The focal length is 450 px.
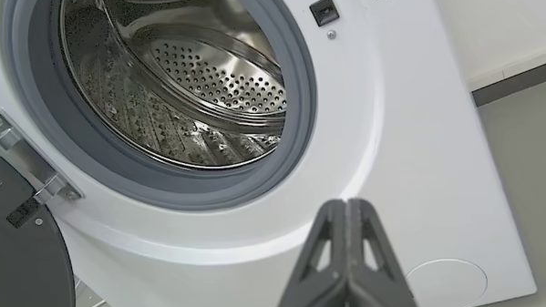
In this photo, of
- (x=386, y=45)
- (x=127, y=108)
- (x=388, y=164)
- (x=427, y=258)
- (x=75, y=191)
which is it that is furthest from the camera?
(x=127, y=108)

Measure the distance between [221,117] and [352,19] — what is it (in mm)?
541

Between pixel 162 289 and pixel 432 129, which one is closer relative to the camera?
pixel 432 129

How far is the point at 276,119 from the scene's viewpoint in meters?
0.923

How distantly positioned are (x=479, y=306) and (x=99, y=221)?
0.559 m

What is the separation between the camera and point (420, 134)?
458mm

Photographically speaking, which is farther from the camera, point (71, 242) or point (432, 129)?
point (71, 242)

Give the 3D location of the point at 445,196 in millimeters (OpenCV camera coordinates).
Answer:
(196, 49, 496)

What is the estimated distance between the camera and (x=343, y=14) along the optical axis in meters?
0.428

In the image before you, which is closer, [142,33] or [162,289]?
[162,289]

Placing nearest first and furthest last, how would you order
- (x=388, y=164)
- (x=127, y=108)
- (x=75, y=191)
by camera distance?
1. (x=388, y=164)
2. (x=75, y=191)
3. (x=127, y=108)

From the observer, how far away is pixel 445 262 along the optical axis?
553 mm

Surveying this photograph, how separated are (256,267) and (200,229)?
0.093 m

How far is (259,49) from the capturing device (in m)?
0.857

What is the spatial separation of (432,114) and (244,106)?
535 mm

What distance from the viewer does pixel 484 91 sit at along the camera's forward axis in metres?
1.020

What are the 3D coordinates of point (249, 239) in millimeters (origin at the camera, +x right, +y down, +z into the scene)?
(-33, 117, 615)

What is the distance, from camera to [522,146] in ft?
2.814

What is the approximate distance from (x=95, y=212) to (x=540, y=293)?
2.086ft

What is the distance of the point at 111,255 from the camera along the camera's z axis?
0.665 metres

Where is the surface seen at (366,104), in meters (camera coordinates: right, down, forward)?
(0.098, -0.052, 0.471)

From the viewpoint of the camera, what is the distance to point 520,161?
829mm

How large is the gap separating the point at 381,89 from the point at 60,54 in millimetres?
390
